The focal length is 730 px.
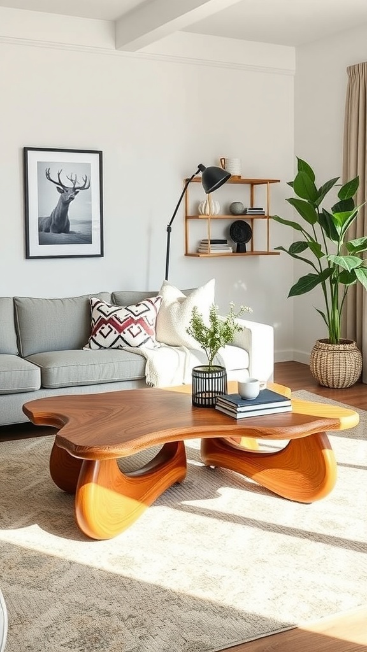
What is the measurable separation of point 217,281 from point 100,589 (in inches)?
159

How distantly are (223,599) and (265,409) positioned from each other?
970mm

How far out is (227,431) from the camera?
119 inches

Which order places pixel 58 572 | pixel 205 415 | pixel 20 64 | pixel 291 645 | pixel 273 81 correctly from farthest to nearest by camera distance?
pixel 273 81
pixel 20 64
pixel 205 415
pixel 58 572
pixel 291 645

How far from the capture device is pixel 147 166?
19.3ft

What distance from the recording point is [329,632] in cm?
229

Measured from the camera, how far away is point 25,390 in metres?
4.31

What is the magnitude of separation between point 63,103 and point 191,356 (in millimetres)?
2225

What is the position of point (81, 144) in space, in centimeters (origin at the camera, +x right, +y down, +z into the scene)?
(-78, -139, 557)

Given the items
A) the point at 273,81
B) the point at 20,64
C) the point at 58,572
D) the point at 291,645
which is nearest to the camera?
the point at 291,645

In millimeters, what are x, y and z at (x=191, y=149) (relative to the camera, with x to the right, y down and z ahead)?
(66, -1471, 6055)

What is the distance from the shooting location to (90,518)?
9.53 ft

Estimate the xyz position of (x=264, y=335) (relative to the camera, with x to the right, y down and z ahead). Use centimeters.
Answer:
(55, 7, 488)

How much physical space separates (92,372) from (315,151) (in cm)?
311

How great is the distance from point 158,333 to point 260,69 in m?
2.74

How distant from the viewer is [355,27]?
18.8 feet

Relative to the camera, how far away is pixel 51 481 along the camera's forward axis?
363 centimetres

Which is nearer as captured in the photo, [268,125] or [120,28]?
[120,28]

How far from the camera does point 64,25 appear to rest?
17.5 feet

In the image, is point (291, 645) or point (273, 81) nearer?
point (291, 645)

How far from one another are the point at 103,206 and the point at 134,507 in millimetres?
3153

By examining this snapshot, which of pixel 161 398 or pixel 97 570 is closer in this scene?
pixel 97 570

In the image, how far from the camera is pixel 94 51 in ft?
18.1
